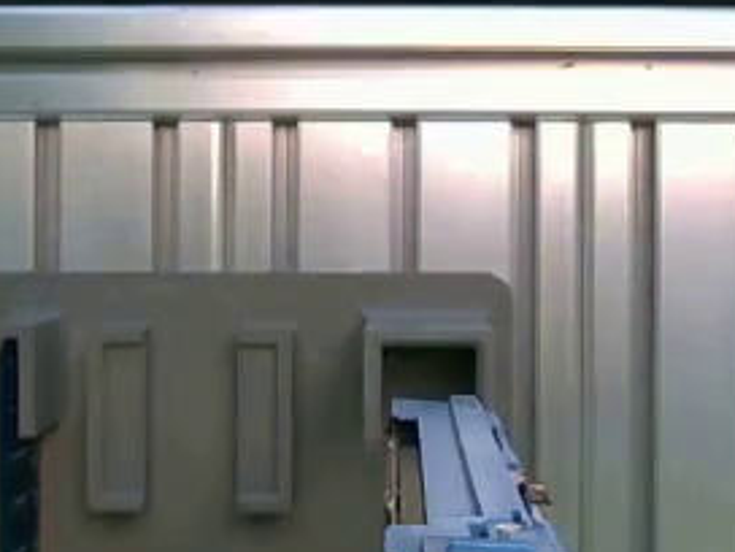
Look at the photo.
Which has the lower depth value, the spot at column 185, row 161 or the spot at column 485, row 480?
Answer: The spot at column 485, row 480, I think.
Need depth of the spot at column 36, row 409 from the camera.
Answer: Somewhere near 33.3 cm.
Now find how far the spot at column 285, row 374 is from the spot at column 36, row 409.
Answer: 7.6 cm or so.
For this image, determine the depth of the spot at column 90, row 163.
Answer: I'd say 35.7 cm.
